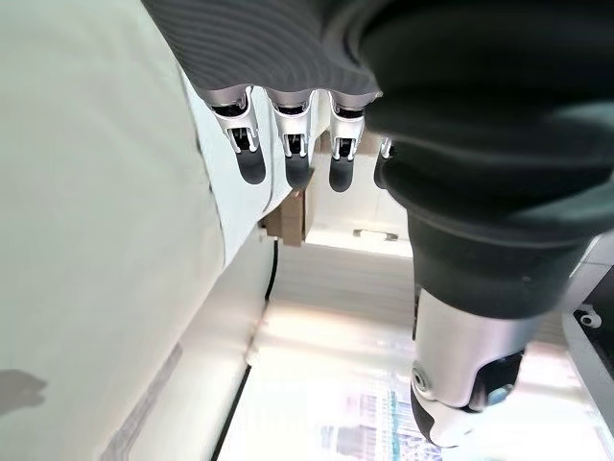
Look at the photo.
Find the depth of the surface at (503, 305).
62 millimeters
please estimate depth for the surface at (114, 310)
467 millimeters
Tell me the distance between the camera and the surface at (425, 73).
50 millimeters
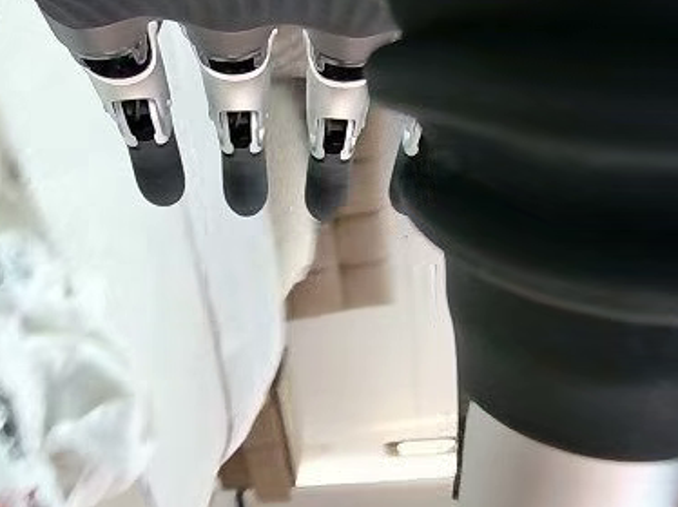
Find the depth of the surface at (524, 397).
65 millimeters
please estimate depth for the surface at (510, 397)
66 millimeters
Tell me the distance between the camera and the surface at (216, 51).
123 millimeters
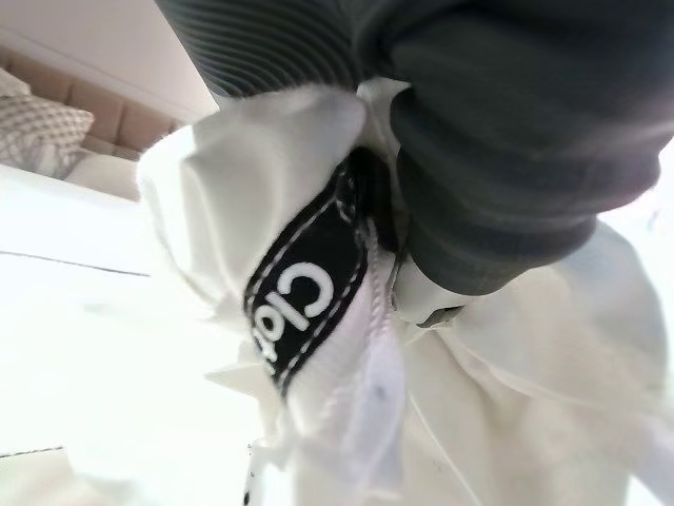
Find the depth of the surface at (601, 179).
57 millimeters
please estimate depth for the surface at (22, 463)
225 millimeters
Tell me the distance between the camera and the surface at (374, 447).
74 millimeters
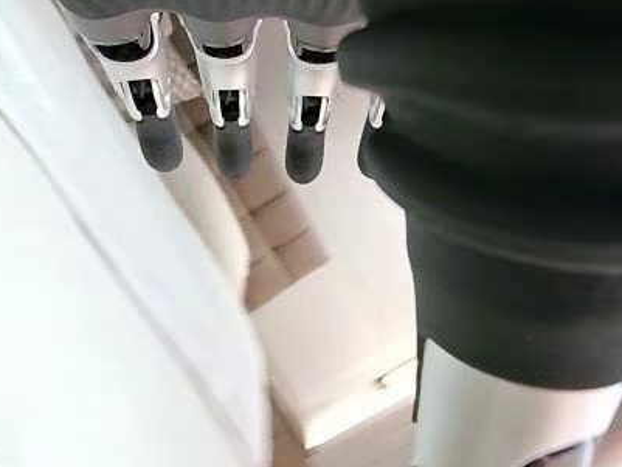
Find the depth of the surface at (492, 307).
67 millimeters
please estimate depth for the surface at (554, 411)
71 millimeters
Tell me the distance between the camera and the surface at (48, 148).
637 millimeters
